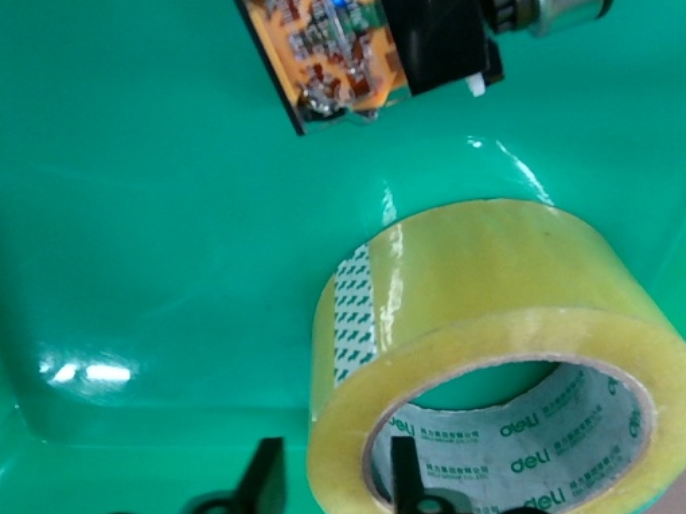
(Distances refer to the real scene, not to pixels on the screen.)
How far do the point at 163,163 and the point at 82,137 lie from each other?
2.0 cm

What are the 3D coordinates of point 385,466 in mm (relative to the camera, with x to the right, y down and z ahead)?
(13, 66, 163)

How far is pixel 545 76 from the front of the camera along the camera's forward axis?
12.7cm

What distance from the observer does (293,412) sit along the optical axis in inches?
7.78

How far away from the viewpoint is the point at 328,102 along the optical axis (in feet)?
0.334

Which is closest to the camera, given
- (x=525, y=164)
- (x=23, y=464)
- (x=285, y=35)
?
(x=285, y=35)

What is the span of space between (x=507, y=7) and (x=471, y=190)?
58mm

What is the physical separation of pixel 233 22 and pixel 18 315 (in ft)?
0.376

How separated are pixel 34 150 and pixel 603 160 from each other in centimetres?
15.0

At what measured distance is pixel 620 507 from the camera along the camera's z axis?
158 mm

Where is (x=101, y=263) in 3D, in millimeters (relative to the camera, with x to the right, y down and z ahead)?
(-71, 2, 156)

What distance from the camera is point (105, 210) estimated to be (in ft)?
0.480

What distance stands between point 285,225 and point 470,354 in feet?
0.210

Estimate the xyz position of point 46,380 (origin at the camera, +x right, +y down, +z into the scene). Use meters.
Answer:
(-0.103, 0.043, 0.184)

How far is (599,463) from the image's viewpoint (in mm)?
158

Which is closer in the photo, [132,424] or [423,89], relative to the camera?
[423,89]

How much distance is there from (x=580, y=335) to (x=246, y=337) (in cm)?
10.5

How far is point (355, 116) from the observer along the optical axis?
105 mm

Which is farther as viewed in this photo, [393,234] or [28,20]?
[393,234]

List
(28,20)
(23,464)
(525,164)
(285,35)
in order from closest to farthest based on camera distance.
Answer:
(285,35)
(28,20)
(525,164)
(23,464)

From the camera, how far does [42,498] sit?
0.626ft

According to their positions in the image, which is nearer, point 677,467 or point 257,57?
point 257,57

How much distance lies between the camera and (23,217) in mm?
147
